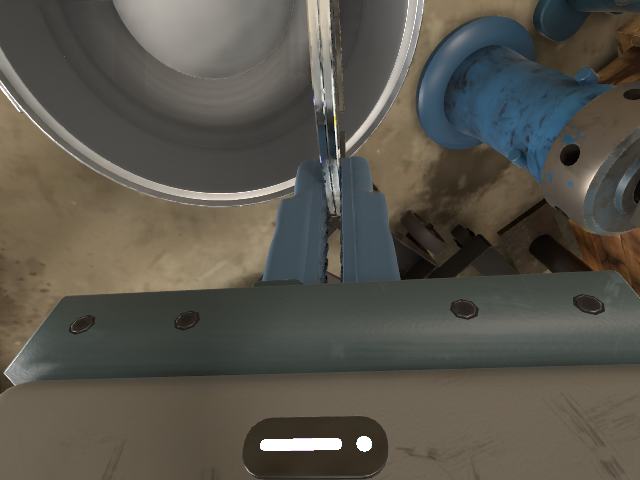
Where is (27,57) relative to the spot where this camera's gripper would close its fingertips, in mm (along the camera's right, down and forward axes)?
(-197, -95, 100)

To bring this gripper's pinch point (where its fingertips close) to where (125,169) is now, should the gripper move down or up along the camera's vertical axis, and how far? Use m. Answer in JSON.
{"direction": "up", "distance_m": 0.029}

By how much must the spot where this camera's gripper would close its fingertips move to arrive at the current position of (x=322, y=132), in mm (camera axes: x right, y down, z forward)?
(-5, -9, -38)

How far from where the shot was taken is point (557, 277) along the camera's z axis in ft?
0.24

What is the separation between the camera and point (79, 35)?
337mm

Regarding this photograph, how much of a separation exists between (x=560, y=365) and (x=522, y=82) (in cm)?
49.7

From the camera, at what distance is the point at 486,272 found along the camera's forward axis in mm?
775

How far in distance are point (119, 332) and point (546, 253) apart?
88.6cm

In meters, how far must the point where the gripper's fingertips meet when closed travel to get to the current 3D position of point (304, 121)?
0.24

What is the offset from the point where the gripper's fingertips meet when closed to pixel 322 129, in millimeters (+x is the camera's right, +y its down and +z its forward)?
(-5, -10, -39)

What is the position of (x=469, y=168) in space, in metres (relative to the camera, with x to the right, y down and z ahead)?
(0.262, -0.125, 0.702)

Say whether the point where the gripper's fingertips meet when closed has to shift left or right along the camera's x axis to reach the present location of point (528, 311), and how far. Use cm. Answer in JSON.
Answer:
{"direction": "right", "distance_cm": 3.0}

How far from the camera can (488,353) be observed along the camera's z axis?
0.06 meters

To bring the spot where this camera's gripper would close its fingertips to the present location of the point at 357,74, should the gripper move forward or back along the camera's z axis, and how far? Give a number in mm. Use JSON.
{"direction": "forward", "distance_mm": 186}

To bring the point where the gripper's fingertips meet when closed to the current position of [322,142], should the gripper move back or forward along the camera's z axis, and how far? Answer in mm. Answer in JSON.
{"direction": "back", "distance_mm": 36}

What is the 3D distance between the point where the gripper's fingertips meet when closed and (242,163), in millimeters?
222

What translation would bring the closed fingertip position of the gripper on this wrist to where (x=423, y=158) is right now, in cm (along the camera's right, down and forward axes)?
(16.6, -11.1, 50.2)

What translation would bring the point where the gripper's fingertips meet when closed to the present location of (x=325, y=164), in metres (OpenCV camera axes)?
(-0.004, -0.001, -0.030)

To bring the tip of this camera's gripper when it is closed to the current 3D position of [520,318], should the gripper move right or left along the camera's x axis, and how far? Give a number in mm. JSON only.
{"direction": "right", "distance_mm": 28}

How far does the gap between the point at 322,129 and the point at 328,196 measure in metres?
0.03
